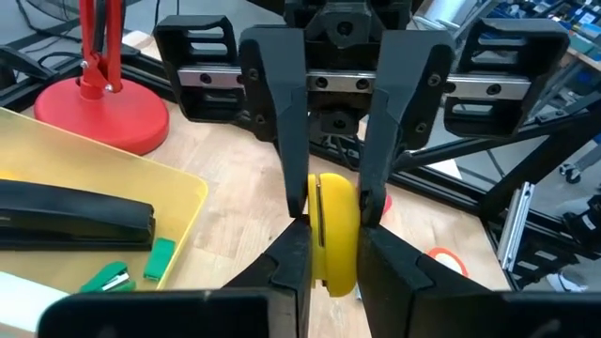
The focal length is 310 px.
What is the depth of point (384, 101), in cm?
12.9
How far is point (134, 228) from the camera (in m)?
0.28
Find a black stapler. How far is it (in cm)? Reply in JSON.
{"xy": [54, 217], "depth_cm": 24.7}
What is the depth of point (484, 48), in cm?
13.2
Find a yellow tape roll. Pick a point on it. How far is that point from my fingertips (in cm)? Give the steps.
Where the fingertips would meet: at (331, 225), depth: about 11.0 cm
Yellow tape roll: at (334, 215), depth: about 10.2 cm
Ahead = object depth - fingertip depth = 10.2 - 11.0 = -0.8 cm
Right of the fingertips: about 0.1 cm
Down from the fingertips: about -0.5 cm
Distance = sqrt(ahead^2 + right^2 + down^2) = sqrt((-0.8)^2 + 0.1^2 + (-0.5)^2) = 0.9 cm
